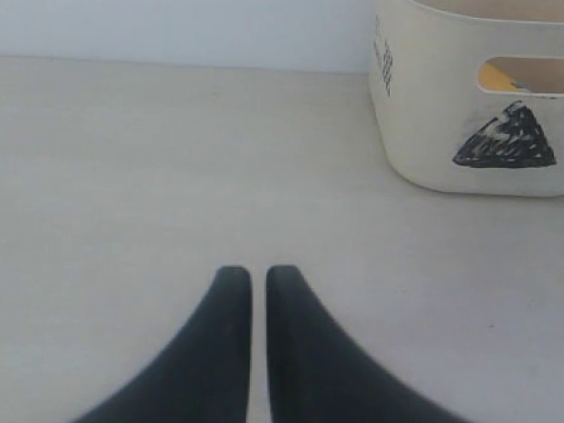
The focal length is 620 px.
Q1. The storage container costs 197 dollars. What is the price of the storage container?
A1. 197 dollars

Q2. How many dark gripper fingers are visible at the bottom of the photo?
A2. There are two dark gripper fingers.

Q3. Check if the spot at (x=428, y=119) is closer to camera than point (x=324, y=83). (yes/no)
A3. Yes.

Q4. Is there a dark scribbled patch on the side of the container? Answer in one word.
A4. Yes

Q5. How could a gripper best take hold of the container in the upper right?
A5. Grip it by its rim or through the cut-out opening in its side, and keep it upright.

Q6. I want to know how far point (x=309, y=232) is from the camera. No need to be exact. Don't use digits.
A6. Forty-three centimetres.

